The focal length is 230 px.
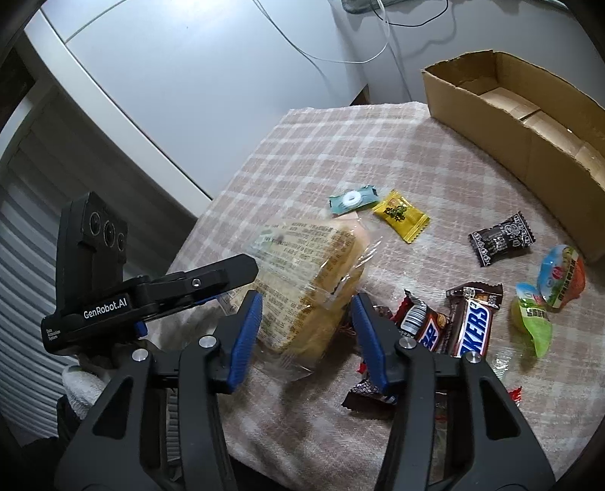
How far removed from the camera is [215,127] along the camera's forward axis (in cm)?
33.1

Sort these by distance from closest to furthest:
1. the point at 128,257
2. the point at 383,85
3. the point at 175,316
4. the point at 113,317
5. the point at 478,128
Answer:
the point at 113,317, the point at 478,128, the point at 175,316, the point at 128,257, the point at 383,85

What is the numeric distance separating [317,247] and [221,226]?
21.3 centimetres

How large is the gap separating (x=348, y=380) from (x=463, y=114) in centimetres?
25.2

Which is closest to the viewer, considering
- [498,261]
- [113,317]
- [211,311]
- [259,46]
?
[113,317]

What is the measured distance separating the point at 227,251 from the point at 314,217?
0.112 meters

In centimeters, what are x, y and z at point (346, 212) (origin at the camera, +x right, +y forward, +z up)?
(4.1, 21.1, 3.0)

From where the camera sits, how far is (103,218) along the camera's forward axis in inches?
5.38

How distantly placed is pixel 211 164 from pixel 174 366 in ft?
1.149

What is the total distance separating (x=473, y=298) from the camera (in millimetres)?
113

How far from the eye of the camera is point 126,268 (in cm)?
39.3

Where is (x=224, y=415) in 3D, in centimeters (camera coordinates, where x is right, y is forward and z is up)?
(-6.8, 15.6, -14.9)

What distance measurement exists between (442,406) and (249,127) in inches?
17.88

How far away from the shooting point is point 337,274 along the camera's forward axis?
0.110 metres

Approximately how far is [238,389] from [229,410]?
0.079ft

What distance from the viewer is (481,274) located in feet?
0.421

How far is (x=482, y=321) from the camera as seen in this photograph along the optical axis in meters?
0.100

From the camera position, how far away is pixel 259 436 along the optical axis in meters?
0.134

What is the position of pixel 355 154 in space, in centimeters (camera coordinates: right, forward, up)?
(6.1, 25.0, 10.4)

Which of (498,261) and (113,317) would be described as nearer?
(113,317)

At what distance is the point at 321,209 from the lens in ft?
0.751

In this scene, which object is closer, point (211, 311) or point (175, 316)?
point (211, 311)

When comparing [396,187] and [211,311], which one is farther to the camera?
[211,311]
